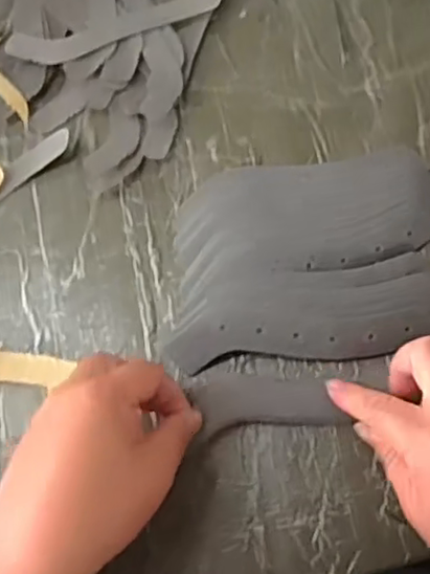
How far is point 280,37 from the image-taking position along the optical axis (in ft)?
1.55

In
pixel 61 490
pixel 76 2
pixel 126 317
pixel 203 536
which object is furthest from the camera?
pixel 76 2

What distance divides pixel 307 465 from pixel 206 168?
204mm

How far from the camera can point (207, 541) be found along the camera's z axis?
39.4 cm

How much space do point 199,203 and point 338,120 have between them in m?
0.11

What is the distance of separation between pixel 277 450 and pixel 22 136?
276mm

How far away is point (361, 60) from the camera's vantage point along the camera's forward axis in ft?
1.51

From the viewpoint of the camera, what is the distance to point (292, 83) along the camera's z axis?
463mm

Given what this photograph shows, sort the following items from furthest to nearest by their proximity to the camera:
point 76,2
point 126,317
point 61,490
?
point 76,2 → point 126,317 → point 61,490

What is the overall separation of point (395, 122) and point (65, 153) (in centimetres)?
22.9

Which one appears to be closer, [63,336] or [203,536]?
[203,536]

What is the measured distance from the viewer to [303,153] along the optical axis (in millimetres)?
447

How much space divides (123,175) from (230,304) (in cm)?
12.1

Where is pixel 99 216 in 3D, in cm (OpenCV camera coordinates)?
(-7.4, -4.9, 45.5)

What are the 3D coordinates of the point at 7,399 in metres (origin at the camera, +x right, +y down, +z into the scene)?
(-0.123, 0.067, 0.433)

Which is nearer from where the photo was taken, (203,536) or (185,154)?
(203,536)

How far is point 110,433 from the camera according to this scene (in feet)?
1.10

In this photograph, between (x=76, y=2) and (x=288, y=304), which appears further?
(x=76, y=2)

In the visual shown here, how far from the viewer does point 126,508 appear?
33.2 centimetres

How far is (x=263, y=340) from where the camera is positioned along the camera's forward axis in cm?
40.3

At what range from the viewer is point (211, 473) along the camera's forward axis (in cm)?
40.3

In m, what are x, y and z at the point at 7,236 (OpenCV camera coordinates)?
(-0.134, -0.035, 0.461)

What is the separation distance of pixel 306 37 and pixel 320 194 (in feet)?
0.43
